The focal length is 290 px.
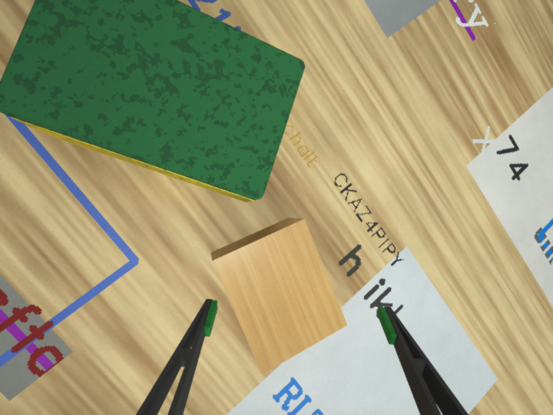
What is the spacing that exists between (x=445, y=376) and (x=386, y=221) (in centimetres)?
9.6

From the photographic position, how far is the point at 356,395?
151 millimetres

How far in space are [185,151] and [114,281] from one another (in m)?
0.066

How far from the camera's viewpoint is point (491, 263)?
0.571 feet

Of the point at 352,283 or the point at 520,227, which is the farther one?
the point at 520,227

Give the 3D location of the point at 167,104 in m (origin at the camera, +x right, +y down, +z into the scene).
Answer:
(-0.039, -0.036, 0.102)

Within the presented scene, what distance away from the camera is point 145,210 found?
0.127 m

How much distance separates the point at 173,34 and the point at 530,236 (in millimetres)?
226

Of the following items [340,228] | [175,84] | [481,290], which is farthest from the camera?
[481,290]

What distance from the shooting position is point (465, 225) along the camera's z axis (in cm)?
17.0

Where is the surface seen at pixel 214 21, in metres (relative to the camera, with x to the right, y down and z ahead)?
(-0.023, -0.068, 0.107)

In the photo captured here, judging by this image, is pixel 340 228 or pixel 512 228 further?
pixel 512 228

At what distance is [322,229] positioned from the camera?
0.148m

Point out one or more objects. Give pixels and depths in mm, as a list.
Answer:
- block (279, 291): 117 mm
- sponge (154, 89): 101 mm

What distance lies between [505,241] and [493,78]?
0.328 feet

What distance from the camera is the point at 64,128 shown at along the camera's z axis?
0.310ft

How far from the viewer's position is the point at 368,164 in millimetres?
155

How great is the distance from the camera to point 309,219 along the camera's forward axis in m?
0.146
